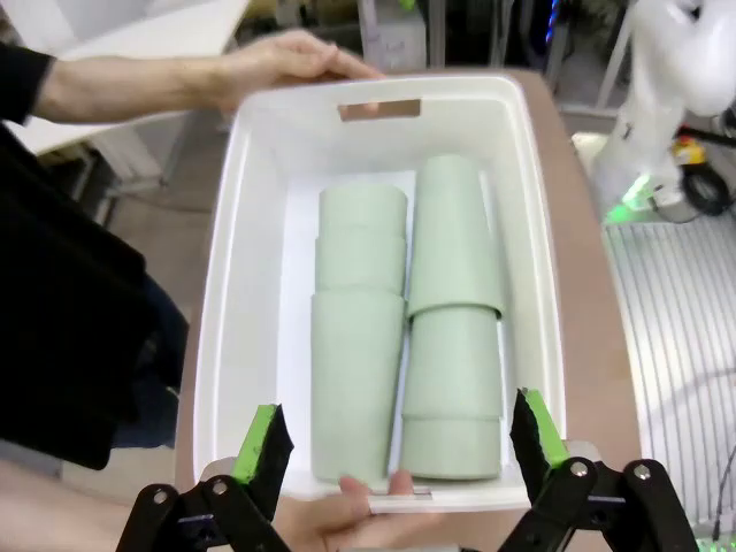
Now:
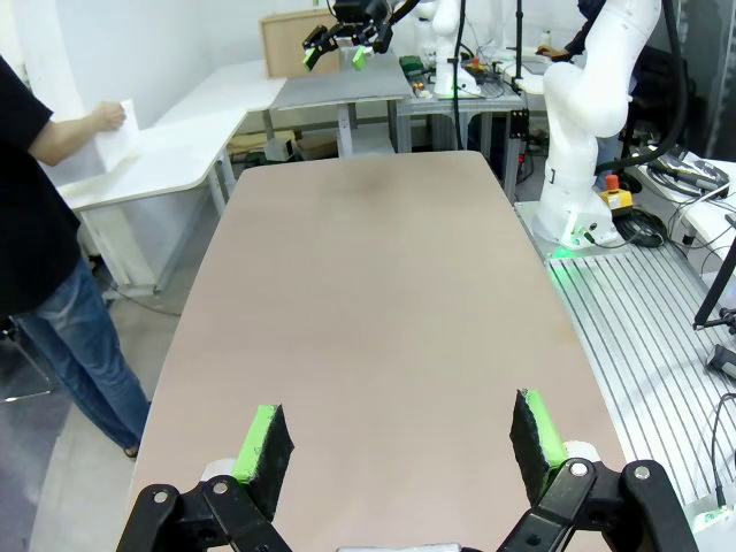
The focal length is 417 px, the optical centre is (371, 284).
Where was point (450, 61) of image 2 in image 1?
out of view
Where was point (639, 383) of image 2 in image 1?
[675, 392]
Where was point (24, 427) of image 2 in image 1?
hidden
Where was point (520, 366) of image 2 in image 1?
[571, 408]
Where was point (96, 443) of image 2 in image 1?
hidden
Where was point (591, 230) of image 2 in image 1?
[655, 191]
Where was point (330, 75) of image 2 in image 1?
out of view
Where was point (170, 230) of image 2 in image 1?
[174, 114]
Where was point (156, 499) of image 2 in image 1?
on the gripper
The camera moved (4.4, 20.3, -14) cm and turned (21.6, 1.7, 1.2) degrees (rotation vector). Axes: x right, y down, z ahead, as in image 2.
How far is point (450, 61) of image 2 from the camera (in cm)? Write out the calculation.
Match in image 1: out of view, so can't triangulate
Estimated depth: about 180.2 cm
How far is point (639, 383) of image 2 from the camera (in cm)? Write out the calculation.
Match in image 1: (675, 392)
Lens distortion: too large to triangulate
Estimated depth: about 62.7 cm
